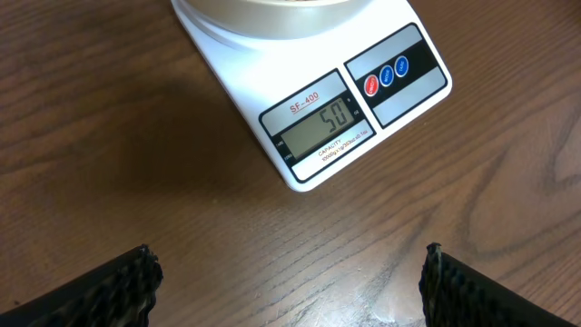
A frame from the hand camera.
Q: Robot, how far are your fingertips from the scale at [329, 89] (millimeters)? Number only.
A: 144
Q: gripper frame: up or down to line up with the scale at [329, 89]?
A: up
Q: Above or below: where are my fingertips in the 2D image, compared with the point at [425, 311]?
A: above
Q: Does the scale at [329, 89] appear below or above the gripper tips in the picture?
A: above
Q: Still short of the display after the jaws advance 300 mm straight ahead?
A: no
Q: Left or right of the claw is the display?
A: right
